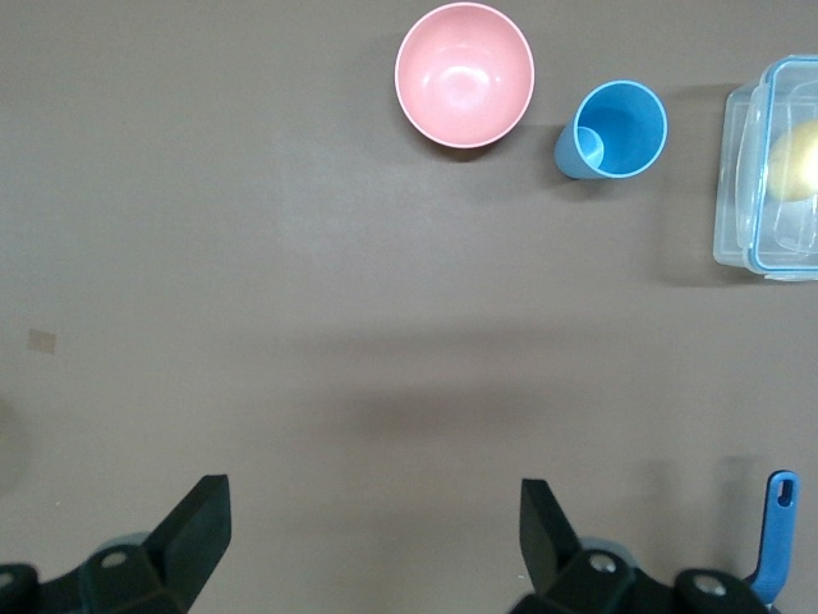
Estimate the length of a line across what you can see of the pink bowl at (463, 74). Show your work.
Actual size ≈ 13.4 cm
Edges: (395, 76), (533, 76)
Size in pixels = 533 - 395 = 138 px
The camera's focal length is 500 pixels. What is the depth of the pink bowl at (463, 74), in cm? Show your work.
Depth = focal length * actual size / size in pixels = 500 * 13.4 / 138 = 48.6 cm
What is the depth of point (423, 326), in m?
0.555
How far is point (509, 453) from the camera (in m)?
0.573
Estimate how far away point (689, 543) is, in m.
0.589
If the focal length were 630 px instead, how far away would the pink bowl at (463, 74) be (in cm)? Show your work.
Depth = focal length * actual size / size in pixels = 630 * 13.4 / 138 = 61.2 cm
